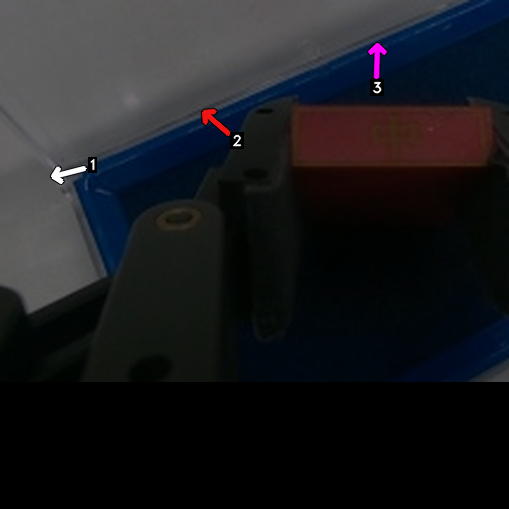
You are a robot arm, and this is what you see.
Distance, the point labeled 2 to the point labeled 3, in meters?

It comes to 0.046 metres.

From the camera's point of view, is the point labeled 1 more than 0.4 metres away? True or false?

False.

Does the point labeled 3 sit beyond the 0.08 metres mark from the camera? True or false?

True.

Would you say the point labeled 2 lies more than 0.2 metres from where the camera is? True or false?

False.

